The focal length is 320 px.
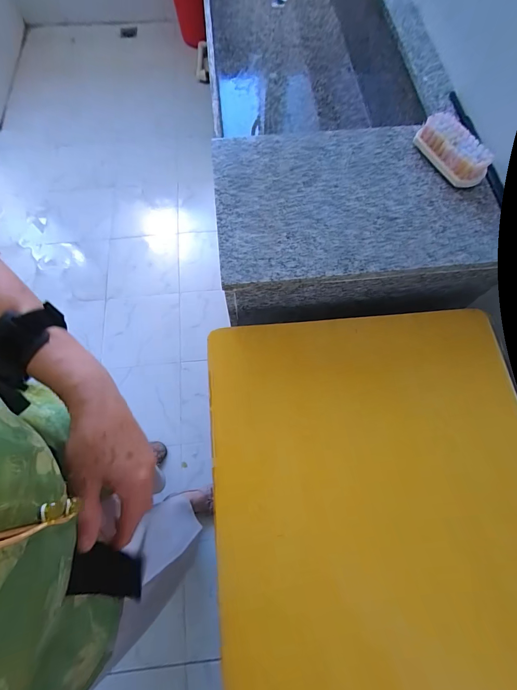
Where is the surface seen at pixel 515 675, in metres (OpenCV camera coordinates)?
(0.270, 0.348, 0.338)

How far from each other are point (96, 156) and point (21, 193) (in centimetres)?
41.2

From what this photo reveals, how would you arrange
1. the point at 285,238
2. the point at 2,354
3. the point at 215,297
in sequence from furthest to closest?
the point at 215,297, the point at 285,238, the point at 2,354

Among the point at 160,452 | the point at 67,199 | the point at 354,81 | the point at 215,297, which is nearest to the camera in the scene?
the point at 354,81

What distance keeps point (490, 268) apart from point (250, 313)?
0.324 m

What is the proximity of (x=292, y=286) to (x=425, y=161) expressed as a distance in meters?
0.277

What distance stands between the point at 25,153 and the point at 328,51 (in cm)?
154.6

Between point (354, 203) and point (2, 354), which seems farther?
point (354, 203)

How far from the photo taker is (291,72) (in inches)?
32.95

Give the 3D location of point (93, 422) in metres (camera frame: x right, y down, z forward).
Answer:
(-0.135, 0.064, 0.264)

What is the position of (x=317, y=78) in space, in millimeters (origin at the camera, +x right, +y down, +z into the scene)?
(153, -692, 835)

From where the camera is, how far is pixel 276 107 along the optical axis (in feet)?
2.709

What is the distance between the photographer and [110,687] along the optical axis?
89.8cm

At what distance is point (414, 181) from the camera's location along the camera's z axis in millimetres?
449

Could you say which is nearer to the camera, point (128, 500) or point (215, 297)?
point (128, 500)

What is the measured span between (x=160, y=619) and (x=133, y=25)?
2814 mm

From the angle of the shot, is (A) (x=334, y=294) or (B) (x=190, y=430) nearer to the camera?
(A) (x=334, y=294)

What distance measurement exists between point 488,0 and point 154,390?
1.392 metres

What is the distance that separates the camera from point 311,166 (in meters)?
0.457

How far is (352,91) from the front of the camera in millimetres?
804

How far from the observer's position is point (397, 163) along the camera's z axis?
45.9 cm

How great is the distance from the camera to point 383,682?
0.342 m

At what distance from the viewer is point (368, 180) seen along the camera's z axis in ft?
1.474
